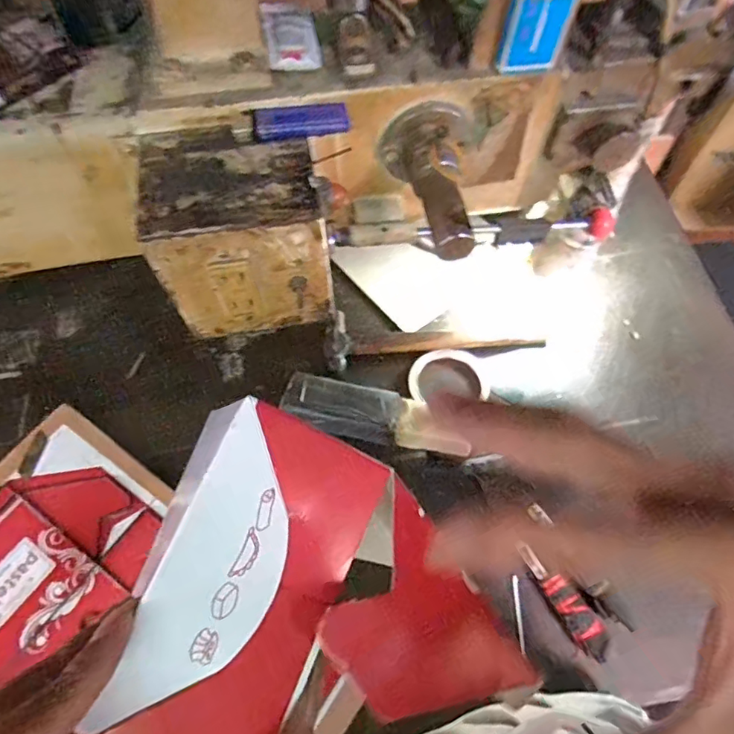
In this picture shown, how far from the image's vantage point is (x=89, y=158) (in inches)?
15.11

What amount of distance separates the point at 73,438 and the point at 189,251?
0.343 metres

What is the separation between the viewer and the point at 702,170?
1.747 m

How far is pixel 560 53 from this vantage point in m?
0.380

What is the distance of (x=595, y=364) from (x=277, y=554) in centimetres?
55.3

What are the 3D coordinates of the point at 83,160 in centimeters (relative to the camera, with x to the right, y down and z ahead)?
(-20.9, -15.2, 38.5)

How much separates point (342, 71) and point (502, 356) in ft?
1.243

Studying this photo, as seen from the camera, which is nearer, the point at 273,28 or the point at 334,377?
the point at 273,28

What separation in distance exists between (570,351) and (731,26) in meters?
1.303

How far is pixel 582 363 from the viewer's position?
2.103 feet

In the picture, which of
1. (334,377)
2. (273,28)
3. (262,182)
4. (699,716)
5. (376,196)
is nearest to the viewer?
(699,716)

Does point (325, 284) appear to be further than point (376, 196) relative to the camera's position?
No

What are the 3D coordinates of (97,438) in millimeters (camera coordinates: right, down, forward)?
(-302, 80, 588)

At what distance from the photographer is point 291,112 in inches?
14.52

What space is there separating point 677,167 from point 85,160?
1.897 m

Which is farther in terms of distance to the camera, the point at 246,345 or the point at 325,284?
the point at 246,345

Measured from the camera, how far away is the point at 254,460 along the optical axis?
0.191 meters

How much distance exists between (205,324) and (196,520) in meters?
0.273

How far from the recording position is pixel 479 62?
0.383m

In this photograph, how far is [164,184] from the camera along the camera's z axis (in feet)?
1.150

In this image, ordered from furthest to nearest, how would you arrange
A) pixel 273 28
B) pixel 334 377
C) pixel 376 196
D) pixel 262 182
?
pixel 334 377 → pixel 376 196 → pixel 273 28 → pixel 262 182

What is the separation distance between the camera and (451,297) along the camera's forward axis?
2.249 ft

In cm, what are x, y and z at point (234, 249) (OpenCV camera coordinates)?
(-9.0, -7.9, 35.3)
